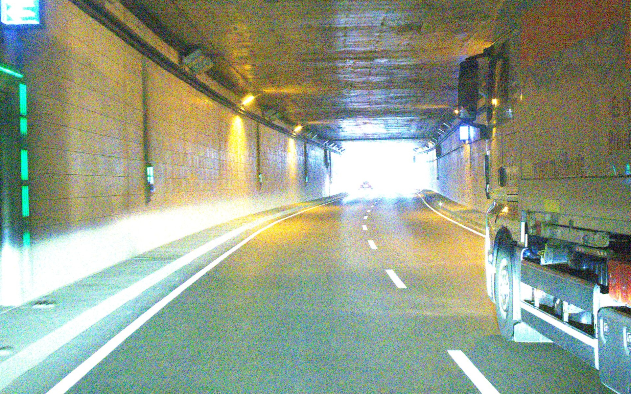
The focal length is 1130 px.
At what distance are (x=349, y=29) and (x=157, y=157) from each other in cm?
545

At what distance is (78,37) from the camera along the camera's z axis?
14.4 m

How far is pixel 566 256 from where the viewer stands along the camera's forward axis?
8.98 m

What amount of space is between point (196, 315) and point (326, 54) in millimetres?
16836

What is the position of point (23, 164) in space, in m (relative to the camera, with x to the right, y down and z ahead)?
(-3.12, -0.31, 12.11)

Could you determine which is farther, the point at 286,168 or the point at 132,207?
the point at 286,168

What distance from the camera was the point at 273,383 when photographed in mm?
8311

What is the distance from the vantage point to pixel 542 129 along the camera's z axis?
8940 mm

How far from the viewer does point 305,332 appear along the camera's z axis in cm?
1110

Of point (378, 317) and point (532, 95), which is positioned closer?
point (532, 95)

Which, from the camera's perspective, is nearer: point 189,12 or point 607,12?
point 607,12

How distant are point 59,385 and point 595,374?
12.8 feet

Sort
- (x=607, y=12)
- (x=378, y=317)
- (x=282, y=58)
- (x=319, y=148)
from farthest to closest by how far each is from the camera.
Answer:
1. (x=319, y=148)
2. (x=282, y=58)
3. (x=378, y=317)
4. (x=607, y=12)

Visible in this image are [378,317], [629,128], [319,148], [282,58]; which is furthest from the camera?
[319,148]

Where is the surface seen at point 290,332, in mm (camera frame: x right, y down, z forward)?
(-228, 1354, 10998)

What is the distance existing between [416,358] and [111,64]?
8.77 meters

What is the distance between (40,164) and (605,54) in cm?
715

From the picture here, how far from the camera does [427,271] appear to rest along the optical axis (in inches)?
725

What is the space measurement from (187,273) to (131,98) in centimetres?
299

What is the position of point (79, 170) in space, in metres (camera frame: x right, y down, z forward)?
(-2.98, -0.28, 14.34)

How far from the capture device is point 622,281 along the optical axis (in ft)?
23.5

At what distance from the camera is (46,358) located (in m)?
9.12

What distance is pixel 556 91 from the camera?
852cm
